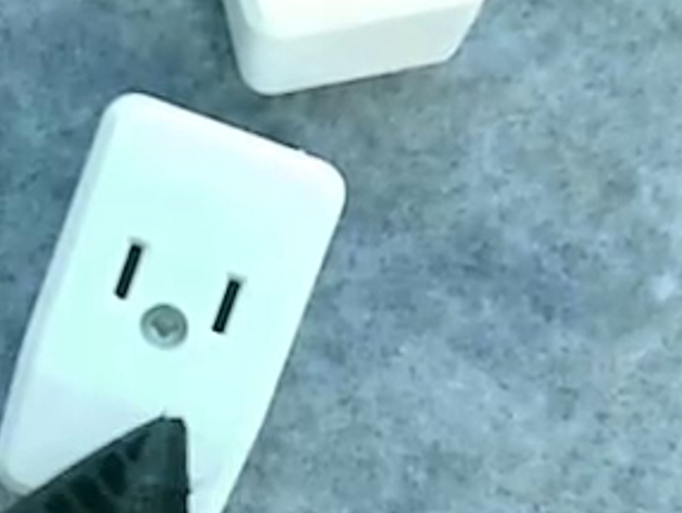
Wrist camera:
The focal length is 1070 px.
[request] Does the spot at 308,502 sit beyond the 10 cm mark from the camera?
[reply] Yes.
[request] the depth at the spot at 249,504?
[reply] About 14.9 cm.
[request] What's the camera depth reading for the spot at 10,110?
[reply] About 14.8 cm.
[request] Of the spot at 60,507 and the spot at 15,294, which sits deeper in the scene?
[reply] The spot at 15,294.
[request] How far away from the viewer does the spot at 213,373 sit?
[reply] About 13.0 cm.
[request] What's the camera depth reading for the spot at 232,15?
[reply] About 13.9 cm.
